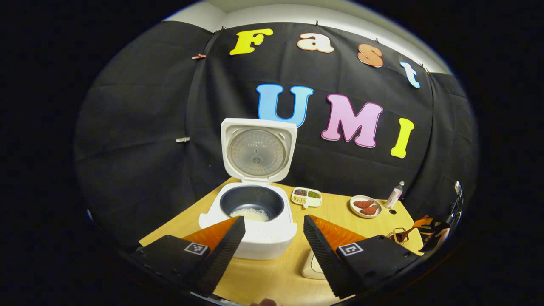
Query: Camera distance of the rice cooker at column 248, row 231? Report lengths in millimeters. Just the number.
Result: 240
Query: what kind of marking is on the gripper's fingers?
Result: each one has a square black and white tag on it, like a printed marker.
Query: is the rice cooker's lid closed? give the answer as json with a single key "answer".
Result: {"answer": "no"}
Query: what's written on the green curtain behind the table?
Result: the curtain is actually black, and the letters on it spell "fast umi".
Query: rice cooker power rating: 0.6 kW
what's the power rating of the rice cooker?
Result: the rice cooker is rated at 0.6 kW.
